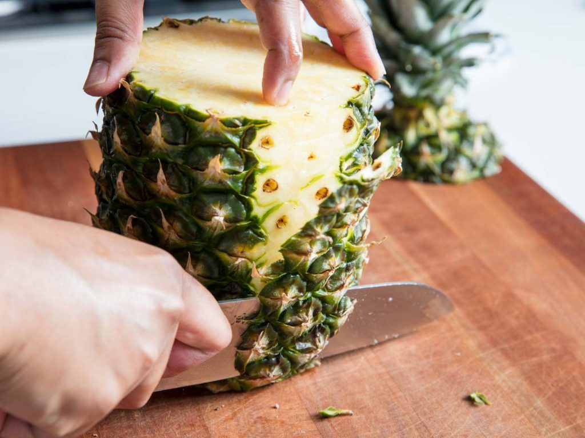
Looking at this photo, is the knife farther from the camera than pixel (259, 107)?
Yes.

Need the farther of pixel (461, 364) and pixel (60, 339) from the camera.
Pixel (461, 364) is the more distant one.

Along the viewing direction, how far away is pixel (135, 44)?
40.8 centimetres, roughly.

